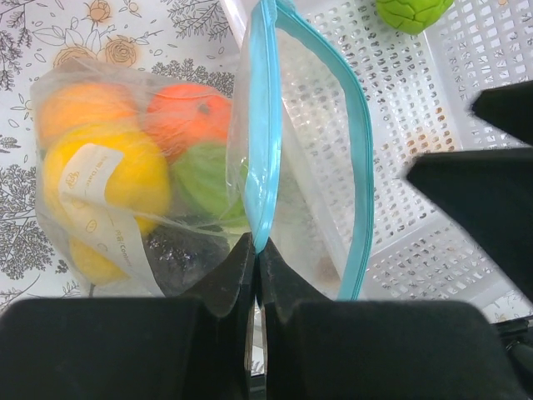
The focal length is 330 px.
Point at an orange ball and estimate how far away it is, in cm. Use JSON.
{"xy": [58, 112], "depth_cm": 25.7}
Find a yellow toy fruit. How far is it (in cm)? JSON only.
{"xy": [137, 187], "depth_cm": 21.5}
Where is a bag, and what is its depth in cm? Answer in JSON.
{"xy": [289, 67], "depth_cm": 32.8}
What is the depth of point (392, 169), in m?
0.368
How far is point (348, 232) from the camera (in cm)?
36.4
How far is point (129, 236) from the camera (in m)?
0.212
